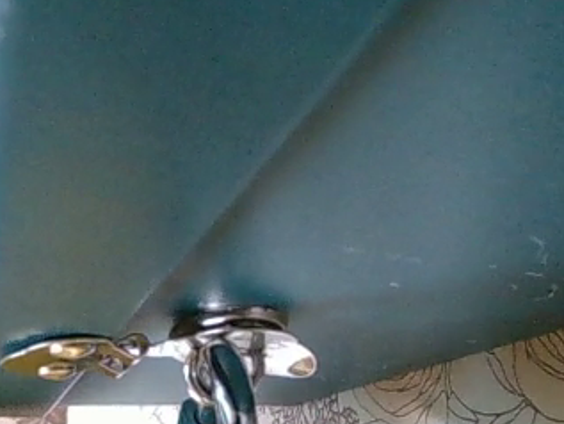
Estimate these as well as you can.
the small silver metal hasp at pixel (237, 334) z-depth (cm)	8.9
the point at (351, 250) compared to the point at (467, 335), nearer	point at (351, 250)
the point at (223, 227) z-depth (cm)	6.2
